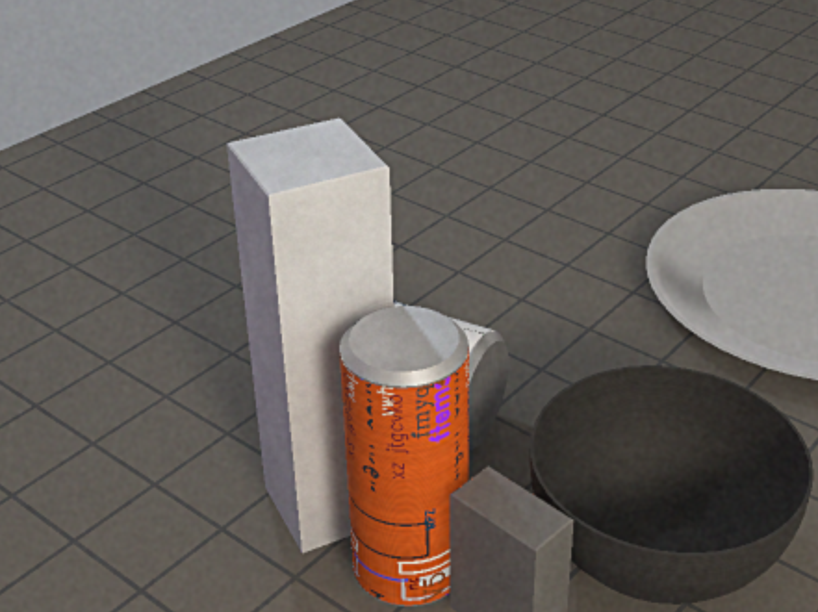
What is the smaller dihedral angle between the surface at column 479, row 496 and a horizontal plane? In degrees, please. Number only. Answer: 1
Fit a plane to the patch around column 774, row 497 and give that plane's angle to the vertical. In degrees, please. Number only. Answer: 28
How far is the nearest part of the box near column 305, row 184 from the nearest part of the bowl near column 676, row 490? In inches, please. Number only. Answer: 2.4
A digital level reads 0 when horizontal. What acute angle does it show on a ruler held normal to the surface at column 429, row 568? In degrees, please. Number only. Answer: 0
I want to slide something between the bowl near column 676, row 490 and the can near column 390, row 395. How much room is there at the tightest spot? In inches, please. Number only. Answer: 1.1
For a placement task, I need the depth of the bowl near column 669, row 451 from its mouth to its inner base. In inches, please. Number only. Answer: 2.4
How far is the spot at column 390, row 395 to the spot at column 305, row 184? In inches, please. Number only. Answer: 3.5
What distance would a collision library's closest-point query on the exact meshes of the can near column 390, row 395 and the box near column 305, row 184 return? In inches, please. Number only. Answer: 0.2
